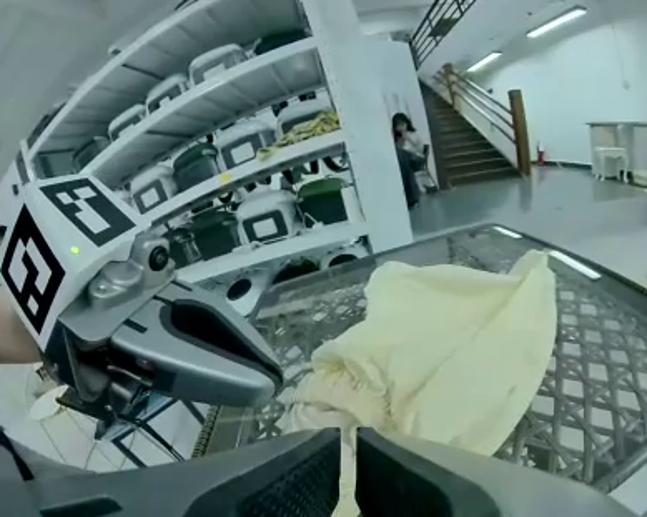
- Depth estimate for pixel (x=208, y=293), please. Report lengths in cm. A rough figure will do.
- 20 centimeters
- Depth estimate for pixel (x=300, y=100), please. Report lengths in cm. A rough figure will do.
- 155 centimeters
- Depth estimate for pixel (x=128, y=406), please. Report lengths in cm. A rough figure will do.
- 14 centimeters
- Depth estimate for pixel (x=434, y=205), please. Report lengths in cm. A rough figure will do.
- 287 centimeters
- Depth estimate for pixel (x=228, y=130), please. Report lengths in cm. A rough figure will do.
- 131 centimeters
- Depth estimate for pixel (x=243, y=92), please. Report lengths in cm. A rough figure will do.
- 125 centimeters
